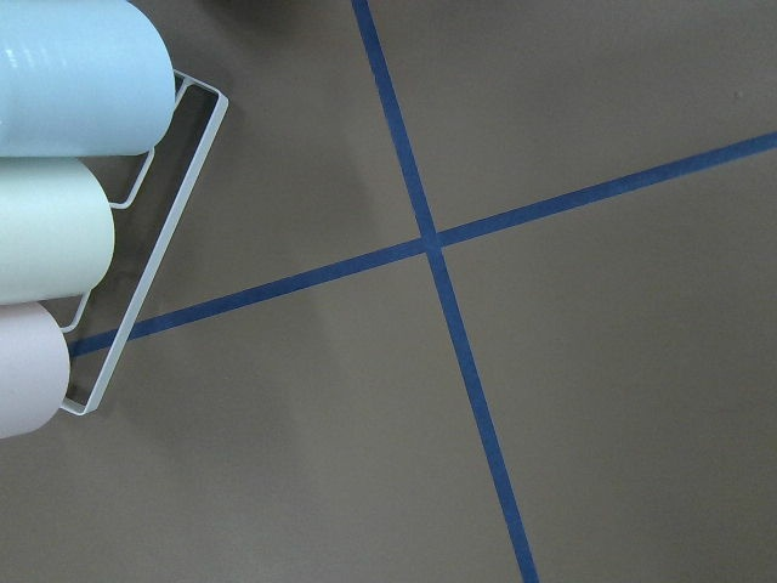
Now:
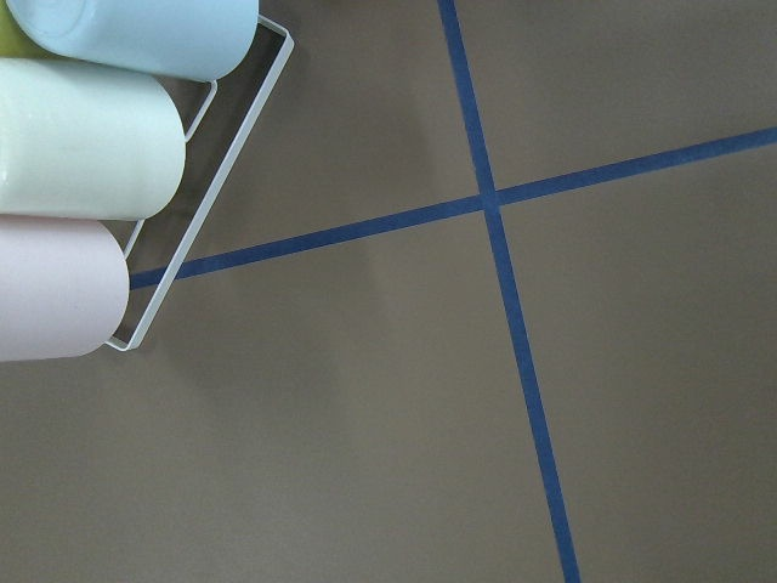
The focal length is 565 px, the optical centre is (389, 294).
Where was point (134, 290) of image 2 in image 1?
[84, 356]
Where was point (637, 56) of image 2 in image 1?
[566, 91]
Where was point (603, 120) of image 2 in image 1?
[537, 157]
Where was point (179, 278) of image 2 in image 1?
[132, 339]
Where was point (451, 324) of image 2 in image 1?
[402, 367]
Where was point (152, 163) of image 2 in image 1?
[80, 243]
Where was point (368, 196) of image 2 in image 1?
[312, 246]
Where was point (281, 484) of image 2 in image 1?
[245, 536]
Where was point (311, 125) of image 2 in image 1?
[251, 180]
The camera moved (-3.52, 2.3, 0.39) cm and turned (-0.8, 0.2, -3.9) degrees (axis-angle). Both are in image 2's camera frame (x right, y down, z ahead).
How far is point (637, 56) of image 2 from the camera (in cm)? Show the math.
Same point in image 1: (566, 91)
Lens distortion: small
Without the rotation = (566, 91) rotated by (0.8, -0.2, 3.9) degrees = (578, 95)
Parallax in x = 578 - 637 = -59 px
Pixels from centre = 578 - 389 = 189 px
Depth = (focal length × move right - pixels from centre × move ahead) / parallax = (565 × (-3.52) - 189 × 0.39) / (-59) = (-1988.8 - 73.71) / (-59) = -2062.51 / (-59) = 35.0 cm
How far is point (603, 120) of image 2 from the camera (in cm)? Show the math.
Same point in image 1: (537, 157)
Lens distortion: small
Without the rotation = (537, 157) rotated by (0.8, -0.2, 3.9) degrees = (545, 159)
Parallax in x = 545 - 603 = -58 px
Pixels from centre = 545 - 389 = 156 px
Depth = (focal length × move right - pixels from centre × move ahead) / parallax = (565 × (-3.52) - 156 × 0.39) / (-58) = (-1988.8 - 60.84) / (-58) = -2049.64 / (-58) = 35.3 cm
